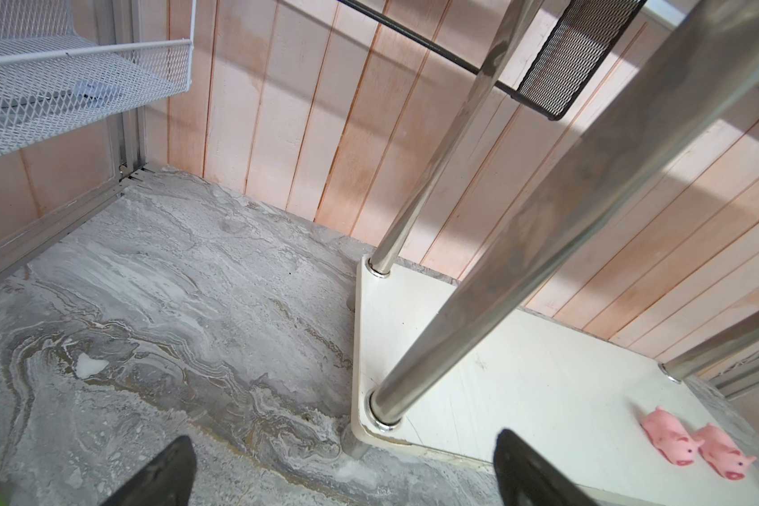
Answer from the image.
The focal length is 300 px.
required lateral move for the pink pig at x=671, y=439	right
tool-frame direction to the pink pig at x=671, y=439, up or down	down
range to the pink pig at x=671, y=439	0.294 meters
